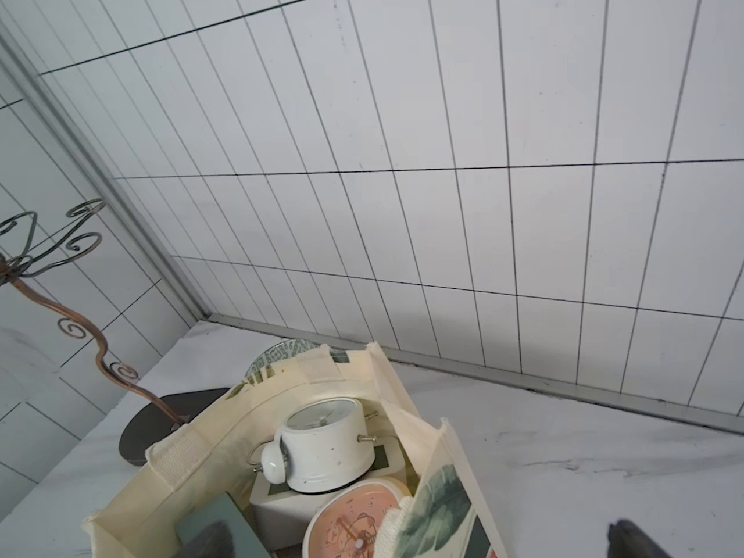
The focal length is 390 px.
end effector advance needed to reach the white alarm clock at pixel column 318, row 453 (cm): 18
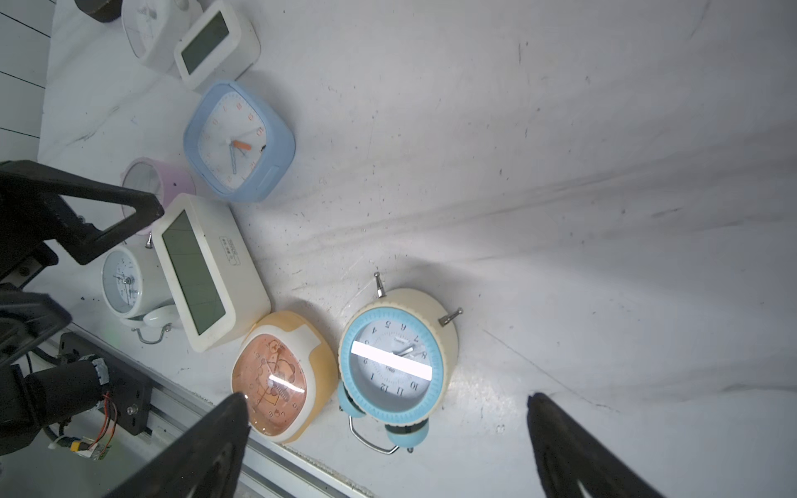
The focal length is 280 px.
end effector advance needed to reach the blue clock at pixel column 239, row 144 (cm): 22
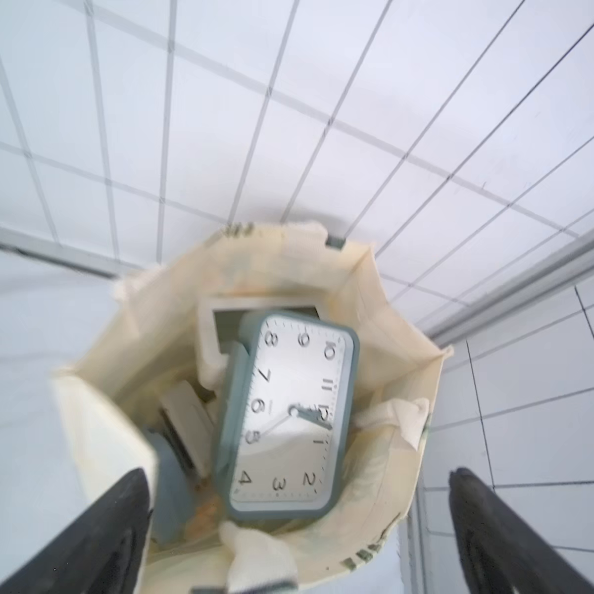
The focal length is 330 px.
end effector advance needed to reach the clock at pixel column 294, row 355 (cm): 16
